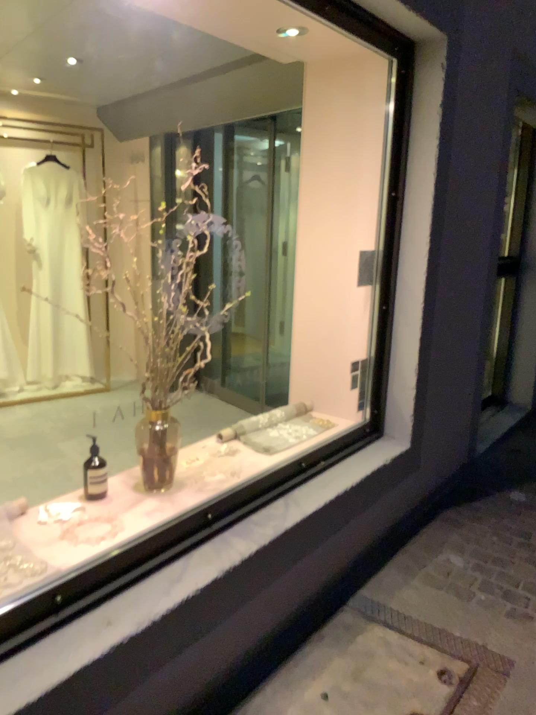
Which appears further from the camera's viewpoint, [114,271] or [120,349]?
[120,349]

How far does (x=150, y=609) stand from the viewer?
1.48 meters

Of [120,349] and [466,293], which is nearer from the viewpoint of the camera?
[466,293]

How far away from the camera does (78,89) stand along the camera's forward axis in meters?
4.24

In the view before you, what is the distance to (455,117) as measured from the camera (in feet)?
8.50

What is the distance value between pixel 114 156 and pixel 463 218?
114 inches

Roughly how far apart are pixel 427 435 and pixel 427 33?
1732mm

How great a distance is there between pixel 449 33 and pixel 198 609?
2.37 metres

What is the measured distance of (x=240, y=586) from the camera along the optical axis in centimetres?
178

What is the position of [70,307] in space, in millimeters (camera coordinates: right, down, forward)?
(-1538, -331, 4668)

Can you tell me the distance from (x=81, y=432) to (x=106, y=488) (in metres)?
1.94

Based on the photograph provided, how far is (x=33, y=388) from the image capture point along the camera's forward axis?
448cm

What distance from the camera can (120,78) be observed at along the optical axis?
385 centimetres

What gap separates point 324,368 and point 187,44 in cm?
176

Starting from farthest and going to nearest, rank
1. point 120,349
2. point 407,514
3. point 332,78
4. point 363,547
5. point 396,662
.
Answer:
1. point 120,349
2. point 407,514
3. point 332,78
4. point 363,547
5. point 396,662

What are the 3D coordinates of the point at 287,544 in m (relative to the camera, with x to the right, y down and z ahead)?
(0.07, 0.64, 1.96)

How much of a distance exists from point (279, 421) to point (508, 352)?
8.98ft

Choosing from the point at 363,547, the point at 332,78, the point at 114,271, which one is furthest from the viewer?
the point at 332,78

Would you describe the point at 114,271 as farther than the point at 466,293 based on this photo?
No

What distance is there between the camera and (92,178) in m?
4.56

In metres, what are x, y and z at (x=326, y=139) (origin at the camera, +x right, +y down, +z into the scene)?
(0.27, -0.94, 2.67)

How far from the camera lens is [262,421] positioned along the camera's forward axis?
2.64 meters

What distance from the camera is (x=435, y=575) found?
7.75 ft
